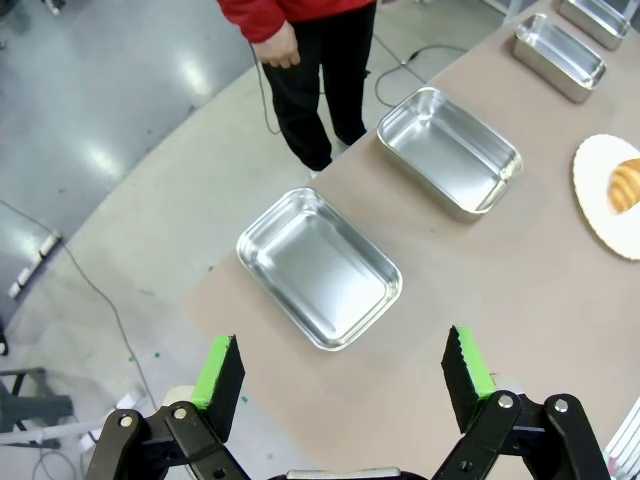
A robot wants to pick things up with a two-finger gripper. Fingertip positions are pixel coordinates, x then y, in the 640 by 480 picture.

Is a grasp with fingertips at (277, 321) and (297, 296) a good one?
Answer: Yes

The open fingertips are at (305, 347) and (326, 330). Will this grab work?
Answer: No

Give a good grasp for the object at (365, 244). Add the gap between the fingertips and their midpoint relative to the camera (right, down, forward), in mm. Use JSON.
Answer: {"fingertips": [[338, 251], [369, 223]], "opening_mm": 54, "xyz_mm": [43, -10, 453]}

